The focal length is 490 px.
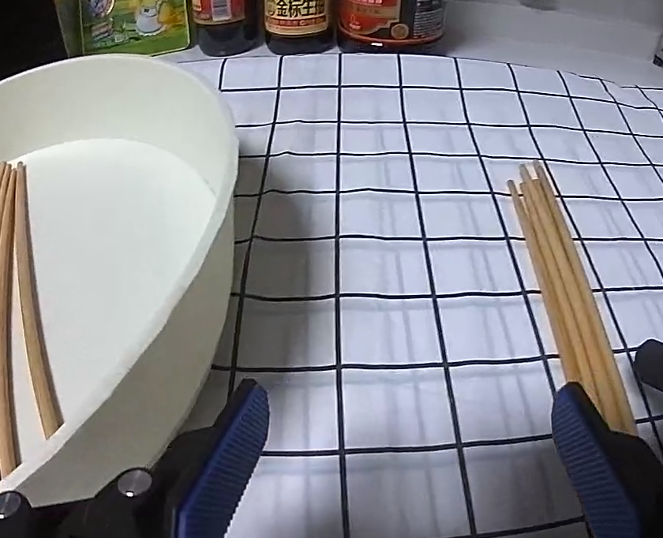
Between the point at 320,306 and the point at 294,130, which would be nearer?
the point at 320,306

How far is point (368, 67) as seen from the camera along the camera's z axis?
1.183 feet

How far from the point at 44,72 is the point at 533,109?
36.0cm

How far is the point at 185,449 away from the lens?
0.301 feet

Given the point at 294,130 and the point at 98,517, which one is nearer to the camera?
the point at 98,517

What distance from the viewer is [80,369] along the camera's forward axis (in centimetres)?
18.6

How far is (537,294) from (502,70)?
22.3 cm

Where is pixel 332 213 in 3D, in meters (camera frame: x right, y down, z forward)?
(0.000, -0.032, 0.274)

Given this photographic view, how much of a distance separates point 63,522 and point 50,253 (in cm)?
19.5

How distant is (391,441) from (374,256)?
10.1 cm

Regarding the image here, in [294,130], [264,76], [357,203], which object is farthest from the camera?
[264,76]

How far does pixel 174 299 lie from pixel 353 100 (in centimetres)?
26.4

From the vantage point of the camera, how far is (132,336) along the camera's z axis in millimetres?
197

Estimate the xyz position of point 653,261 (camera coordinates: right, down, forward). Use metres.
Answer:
(0.192, -0.004, 0.244)

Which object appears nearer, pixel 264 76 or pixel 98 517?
pixel 98 517

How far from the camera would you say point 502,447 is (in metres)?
0.180

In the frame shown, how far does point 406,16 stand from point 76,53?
0.347 m

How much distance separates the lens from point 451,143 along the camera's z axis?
1.049 ft

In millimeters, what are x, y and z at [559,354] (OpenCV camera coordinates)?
(106, 41, 206)

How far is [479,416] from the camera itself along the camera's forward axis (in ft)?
0.625

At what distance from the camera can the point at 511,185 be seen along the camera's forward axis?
0.286 m

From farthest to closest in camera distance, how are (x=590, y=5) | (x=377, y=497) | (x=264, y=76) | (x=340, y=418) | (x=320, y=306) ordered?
(x=590, y=5), (x=264, y=76), (x=320, y=306), (x=340, y=418), (x=377, y=497)

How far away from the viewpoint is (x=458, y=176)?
0.970 ft
